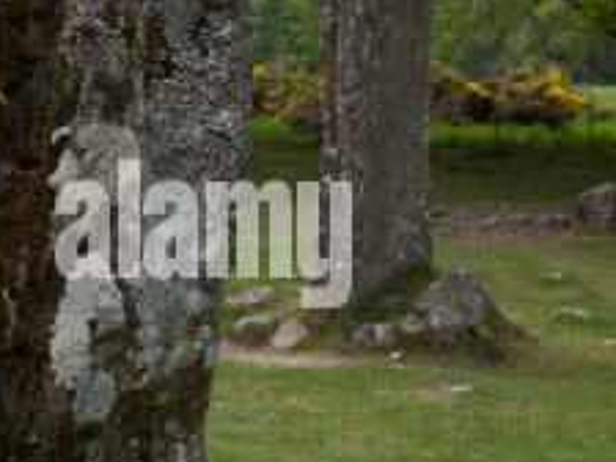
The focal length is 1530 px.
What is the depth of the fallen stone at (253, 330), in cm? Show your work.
Endpoints: (232, 330), (274, 330)
True size ≈ 38.2 cm
Apparent size = 274 - 232 = 42 px
Depth = focal length · true size / apparent size = 1530 · 38.2 / 42 = 1391.6 cm
